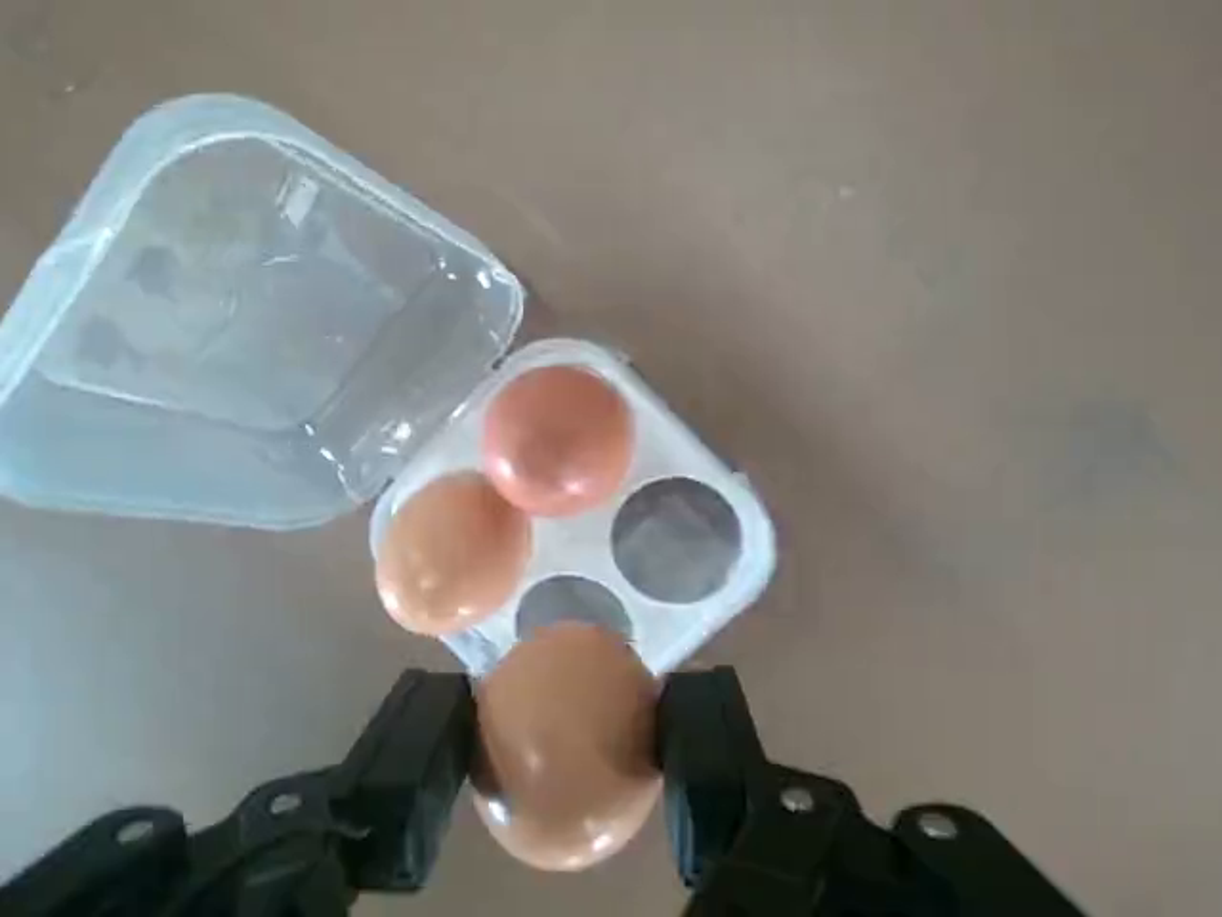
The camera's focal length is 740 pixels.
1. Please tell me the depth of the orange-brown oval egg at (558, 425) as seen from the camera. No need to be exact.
approx. 20 centimeters
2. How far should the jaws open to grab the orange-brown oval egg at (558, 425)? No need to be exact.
approx. 4 centimeters
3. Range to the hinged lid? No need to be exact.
approx. 19 centimeters
